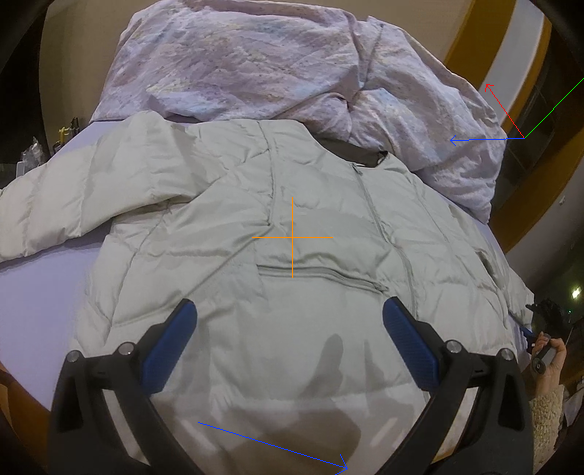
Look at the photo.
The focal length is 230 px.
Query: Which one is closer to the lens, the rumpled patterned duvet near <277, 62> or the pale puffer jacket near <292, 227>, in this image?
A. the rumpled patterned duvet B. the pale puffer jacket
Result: B.
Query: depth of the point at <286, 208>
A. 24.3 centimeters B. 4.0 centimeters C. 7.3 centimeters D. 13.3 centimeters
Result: A.
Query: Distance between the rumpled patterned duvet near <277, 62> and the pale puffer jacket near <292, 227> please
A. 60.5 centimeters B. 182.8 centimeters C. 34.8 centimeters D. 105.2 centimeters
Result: C.
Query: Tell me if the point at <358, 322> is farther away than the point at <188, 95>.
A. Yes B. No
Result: B.
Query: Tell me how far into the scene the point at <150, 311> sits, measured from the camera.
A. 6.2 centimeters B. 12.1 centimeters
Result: B.
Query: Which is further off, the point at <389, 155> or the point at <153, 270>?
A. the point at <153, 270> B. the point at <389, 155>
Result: B.
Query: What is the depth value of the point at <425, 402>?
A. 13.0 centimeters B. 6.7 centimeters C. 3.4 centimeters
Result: A.
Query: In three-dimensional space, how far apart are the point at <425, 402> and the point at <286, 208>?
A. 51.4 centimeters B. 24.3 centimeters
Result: B.
